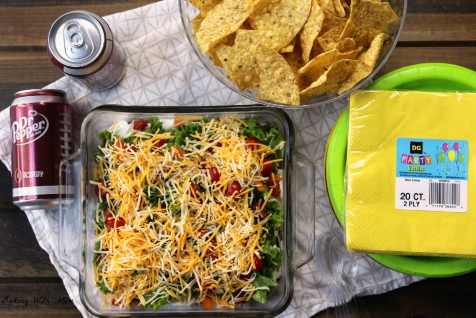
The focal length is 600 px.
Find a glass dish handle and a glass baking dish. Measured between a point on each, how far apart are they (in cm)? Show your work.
Glass dish handle: at (71, 211), depth ≈ 61.4 cm
Glass baking dish: at (86, 205), depth ≈ 60.8 cm
Difference across the image ≈ 1.9 cm
Depth difference = 61.4 − 60.8 = 0.6 cm
Total distance = √(difference across the image² + depth difference²) = √(1.9² + 0.6²) = 2.0 cm
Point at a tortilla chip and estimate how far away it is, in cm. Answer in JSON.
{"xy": [244, 56], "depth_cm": 55.8}
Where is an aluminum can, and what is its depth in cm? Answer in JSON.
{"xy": [39, 146], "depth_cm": 60.0}
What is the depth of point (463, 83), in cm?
58.7
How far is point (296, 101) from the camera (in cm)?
55.7
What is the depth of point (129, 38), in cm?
64.9
